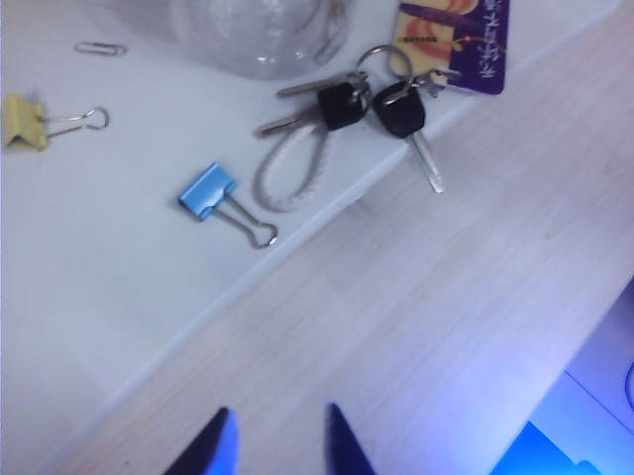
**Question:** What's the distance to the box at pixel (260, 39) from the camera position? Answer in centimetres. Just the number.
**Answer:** 25.8

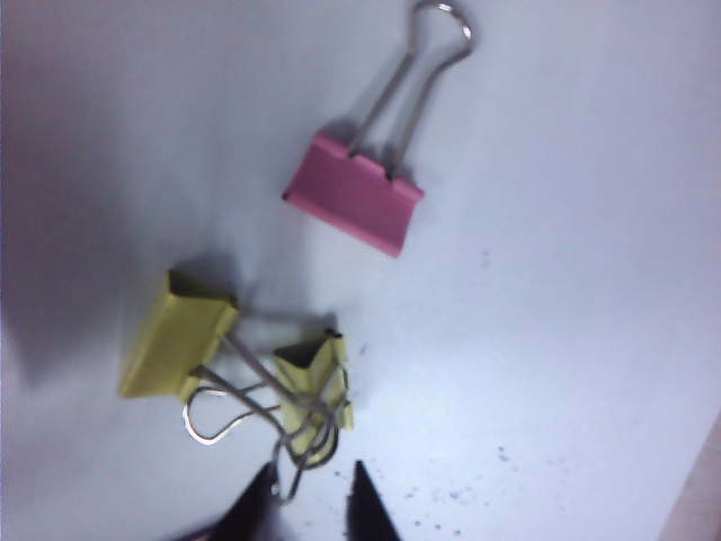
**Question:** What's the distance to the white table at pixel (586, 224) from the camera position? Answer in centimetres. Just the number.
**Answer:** 12.6

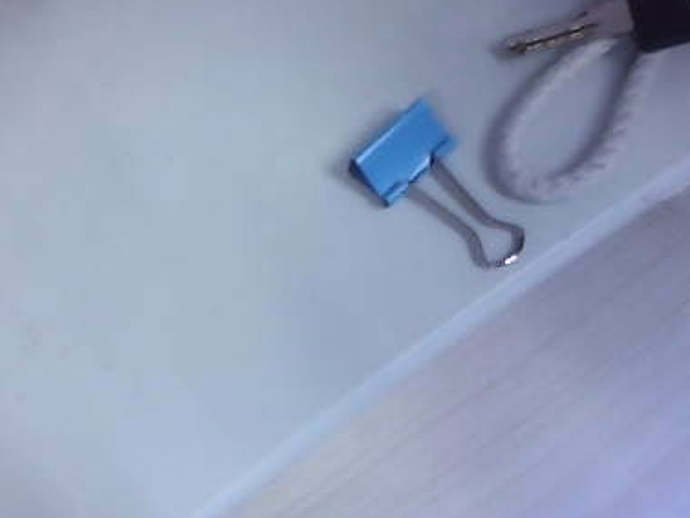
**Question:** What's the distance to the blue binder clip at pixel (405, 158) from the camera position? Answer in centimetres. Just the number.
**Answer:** 21.3

